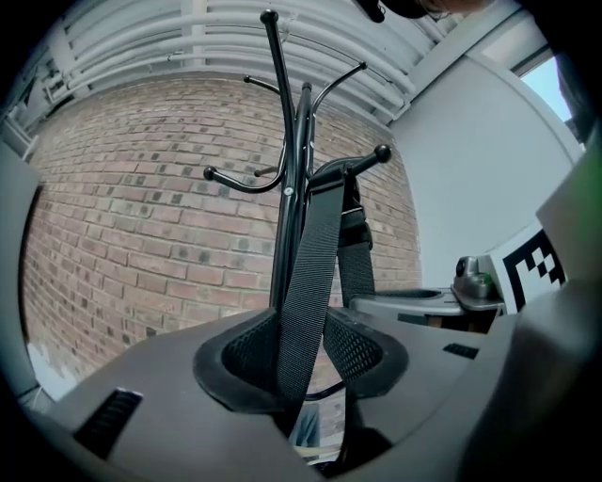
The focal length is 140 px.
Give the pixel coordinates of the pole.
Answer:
(286,235)

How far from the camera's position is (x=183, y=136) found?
42.5 centimetres

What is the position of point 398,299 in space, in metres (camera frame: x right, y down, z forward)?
(0.085, 0.052, 0.103)

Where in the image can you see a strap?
(315, 254)

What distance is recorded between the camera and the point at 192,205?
0.403 m

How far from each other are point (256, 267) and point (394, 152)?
1.332 m

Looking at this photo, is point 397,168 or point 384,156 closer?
point 384,156

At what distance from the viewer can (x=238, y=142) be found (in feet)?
1.650

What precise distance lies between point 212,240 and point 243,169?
0.938ft

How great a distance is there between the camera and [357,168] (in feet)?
0.455

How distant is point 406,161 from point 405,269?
0.899 m

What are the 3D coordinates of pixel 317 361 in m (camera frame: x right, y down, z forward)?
(0.065, 0.452, 0.432)

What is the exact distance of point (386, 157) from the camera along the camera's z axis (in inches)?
4.90

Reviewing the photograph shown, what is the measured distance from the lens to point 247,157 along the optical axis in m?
0.502

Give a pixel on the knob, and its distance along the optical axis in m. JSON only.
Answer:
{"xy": [383, 152], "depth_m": 0.122}

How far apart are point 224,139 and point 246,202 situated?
1.058 feet

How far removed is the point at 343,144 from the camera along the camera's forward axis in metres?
0.718

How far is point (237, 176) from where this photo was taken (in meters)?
0.475

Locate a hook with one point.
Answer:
(348,168)

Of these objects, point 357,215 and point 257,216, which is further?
point 257,216

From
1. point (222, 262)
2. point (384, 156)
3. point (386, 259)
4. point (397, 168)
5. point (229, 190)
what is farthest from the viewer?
point (397, 168)
